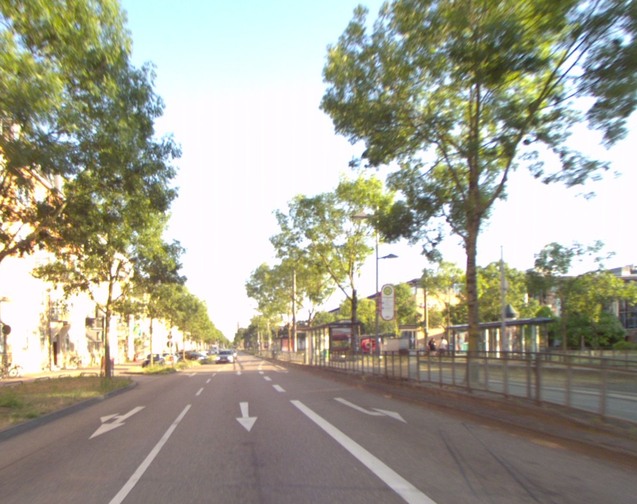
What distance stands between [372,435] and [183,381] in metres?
17.6

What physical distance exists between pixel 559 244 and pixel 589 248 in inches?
50.1

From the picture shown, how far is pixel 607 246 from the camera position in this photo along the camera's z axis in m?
25.3

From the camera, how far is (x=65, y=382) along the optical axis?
68.4 ft

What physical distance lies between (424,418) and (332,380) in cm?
1115

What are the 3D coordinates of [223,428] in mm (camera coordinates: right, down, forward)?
(-2021, 3690, 9300)

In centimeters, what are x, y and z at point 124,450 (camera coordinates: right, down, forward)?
(-334, 336, 725)

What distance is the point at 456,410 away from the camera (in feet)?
34.5

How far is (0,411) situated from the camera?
10007 mm

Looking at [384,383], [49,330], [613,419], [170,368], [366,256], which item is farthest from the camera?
[49,330]

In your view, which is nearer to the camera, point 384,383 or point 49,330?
point 384,383

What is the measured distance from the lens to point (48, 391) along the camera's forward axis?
1653cm

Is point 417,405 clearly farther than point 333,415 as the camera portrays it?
Yes

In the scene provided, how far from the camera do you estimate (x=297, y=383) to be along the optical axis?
21.0 metres

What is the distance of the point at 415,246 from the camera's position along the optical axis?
15592mm

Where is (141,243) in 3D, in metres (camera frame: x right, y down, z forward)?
(-8.00, -0.38, 20.69)

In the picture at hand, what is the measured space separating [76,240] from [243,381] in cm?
1192

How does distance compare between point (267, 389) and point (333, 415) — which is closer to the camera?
point (333, 415)

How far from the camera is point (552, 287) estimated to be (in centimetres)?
2538

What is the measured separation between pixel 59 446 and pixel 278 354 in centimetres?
4631

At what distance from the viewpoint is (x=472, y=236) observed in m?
12.8

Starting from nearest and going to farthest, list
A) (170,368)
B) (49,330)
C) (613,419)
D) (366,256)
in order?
(613,419) → (366,256) → (170,368) → (49,330)

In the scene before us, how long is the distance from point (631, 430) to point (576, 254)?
66.1 ft
